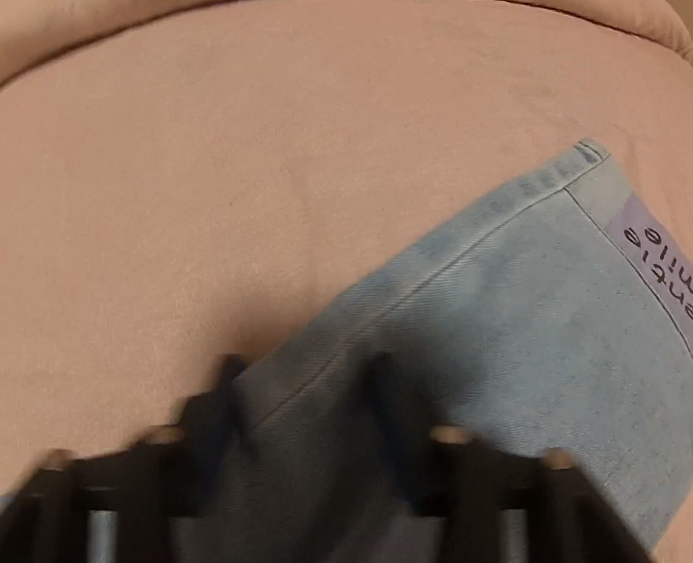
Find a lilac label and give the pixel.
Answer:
[672,282]

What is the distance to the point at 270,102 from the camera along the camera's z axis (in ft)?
0.62

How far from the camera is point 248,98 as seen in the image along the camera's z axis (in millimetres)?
191

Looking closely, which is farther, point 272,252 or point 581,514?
point 272,252

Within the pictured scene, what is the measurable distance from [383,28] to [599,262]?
0.22 meters

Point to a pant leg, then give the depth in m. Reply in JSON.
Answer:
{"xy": [519, 313], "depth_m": 0.129}

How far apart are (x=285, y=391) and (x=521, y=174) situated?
15.7 centimetres

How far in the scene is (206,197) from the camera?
6.26 inches

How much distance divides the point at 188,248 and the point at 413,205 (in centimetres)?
10.0

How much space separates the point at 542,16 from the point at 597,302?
35.9 centimetres

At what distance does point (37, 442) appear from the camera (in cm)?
10.4

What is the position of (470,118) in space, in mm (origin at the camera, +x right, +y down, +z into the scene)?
(73, -93, 192)

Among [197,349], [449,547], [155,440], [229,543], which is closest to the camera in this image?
[449,547]

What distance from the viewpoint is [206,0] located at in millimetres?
243

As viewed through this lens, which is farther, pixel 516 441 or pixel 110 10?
pixel 110 10

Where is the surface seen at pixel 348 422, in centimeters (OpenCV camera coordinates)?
(0.1, 4.3, 11.0)

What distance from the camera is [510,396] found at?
0.375 feet

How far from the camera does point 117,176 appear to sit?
0.537 ft

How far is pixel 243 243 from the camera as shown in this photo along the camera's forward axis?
14.9 cm
